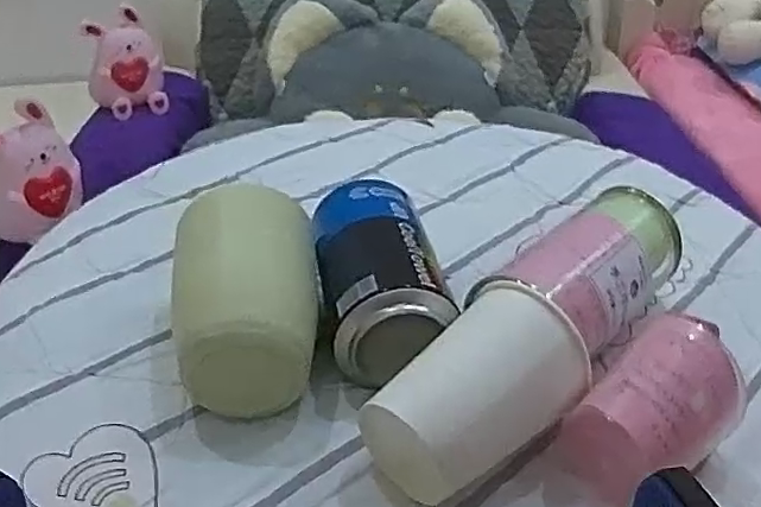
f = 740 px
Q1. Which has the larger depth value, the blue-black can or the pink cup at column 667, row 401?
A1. blue-black can

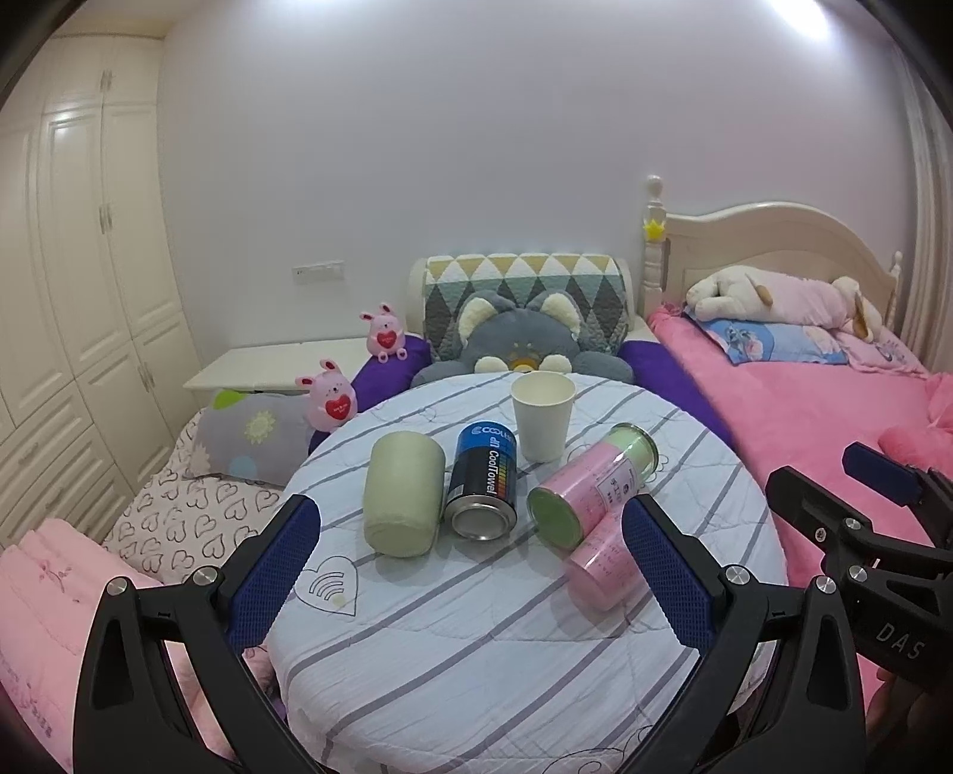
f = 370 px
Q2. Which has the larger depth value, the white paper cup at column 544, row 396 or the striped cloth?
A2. white paper cup

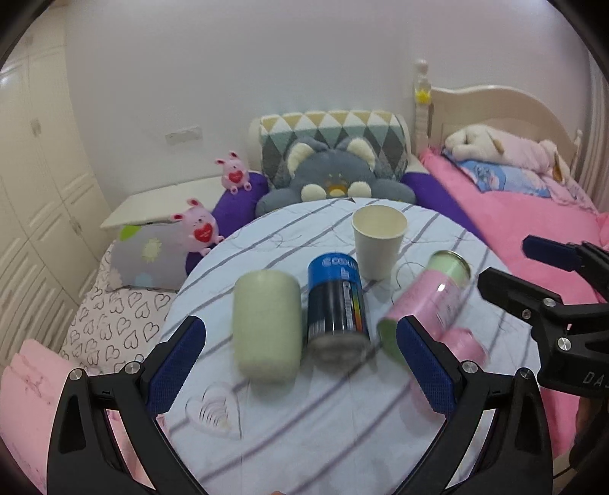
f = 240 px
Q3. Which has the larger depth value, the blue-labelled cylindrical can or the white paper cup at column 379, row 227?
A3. white paper cup

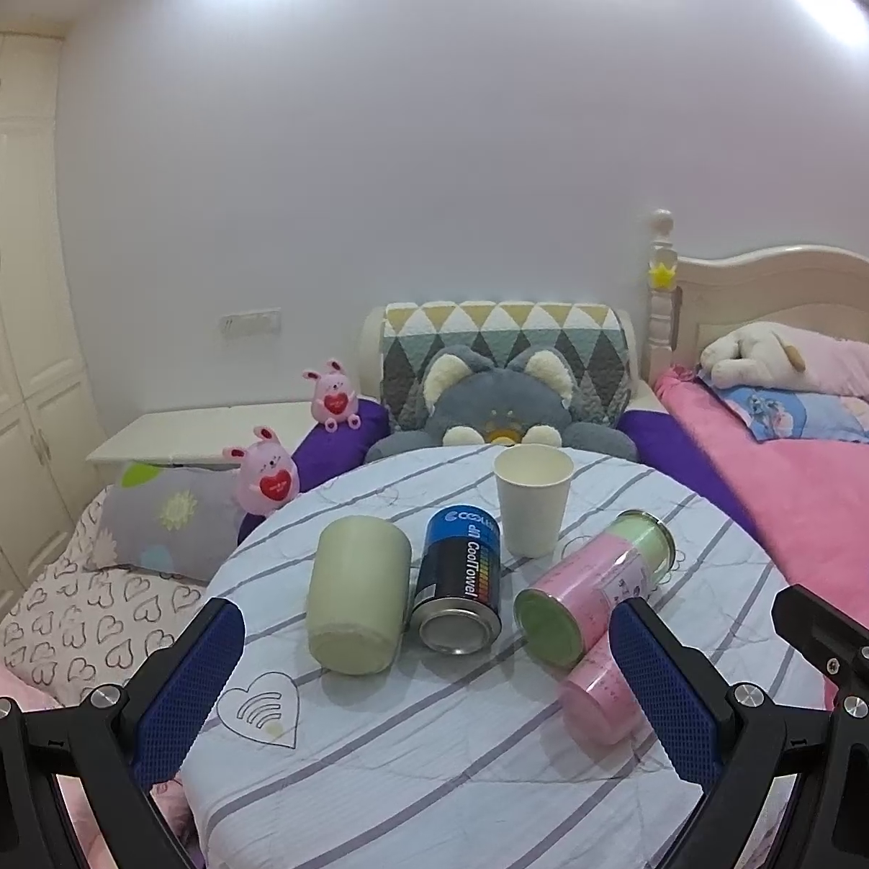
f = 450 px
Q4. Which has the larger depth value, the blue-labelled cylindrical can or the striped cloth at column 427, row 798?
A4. blue-labelled cylindrical can

